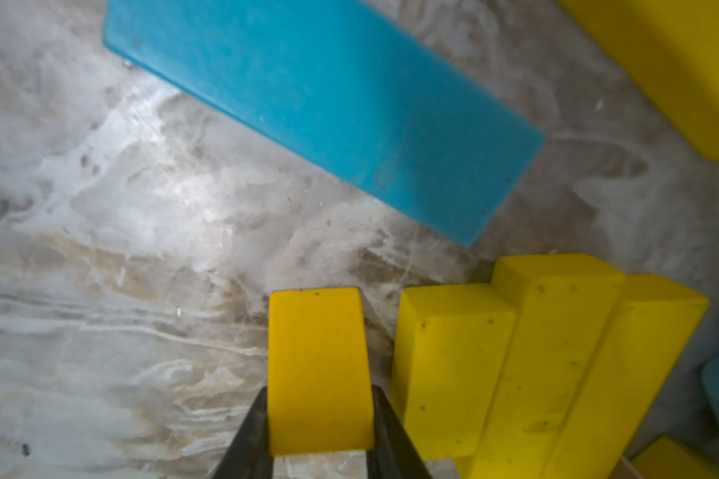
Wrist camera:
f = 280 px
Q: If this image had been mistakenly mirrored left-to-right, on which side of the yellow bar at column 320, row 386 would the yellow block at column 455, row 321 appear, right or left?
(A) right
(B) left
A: (B)
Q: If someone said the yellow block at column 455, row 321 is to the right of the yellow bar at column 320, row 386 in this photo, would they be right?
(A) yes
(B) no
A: (A)
